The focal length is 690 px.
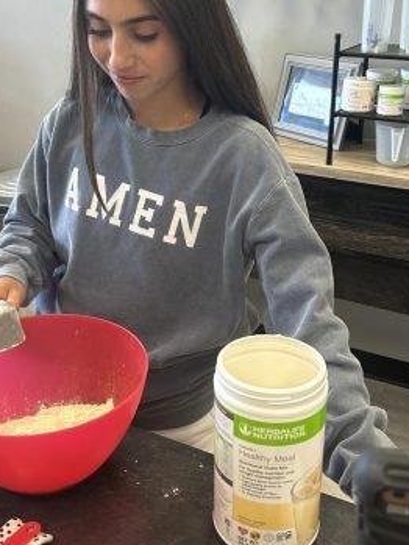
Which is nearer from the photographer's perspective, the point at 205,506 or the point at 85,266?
the point at 205,506

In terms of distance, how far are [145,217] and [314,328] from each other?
1.07 feet

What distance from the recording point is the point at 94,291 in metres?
1.08

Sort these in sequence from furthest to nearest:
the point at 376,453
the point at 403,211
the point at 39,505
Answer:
the point at 403,211
the point at 39,505
the point at 376,453

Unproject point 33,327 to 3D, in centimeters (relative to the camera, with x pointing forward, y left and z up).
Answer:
(94, 23, -7)

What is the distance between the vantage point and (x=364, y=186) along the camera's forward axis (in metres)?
1.91

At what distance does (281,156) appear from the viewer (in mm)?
1023

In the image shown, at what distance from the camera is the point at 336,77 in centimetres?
180

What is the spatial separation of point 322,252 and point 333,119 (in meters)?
1.04

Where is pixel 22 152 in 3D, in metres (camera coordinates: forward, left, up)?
(2.81, 0.76, 0.50)

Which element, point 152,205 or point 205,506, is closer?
point 205,506

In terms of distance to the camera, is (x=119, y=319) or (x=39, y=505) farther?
(x=119, y=319)

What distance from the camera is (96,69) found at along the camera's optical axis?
1048 mm

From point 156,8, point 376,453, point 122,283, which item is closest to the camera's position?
point 376,453

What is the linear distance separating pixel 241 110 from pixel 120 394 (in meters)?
0.45

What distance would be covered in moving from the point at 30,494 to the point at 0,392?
22cm

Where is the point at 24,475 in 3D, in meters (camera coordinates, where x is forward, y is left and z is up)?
(0.71, 0.18, -0.20)

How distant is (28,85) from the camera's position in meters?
2.67

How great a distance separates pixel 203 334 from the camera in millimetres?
1045

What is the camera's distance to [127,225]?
105 centimetres

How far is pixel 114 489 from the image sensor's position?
2.50 feet

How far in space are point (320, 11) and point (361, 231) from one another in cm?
68

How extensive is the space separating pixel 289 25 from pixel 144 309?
1.35 m
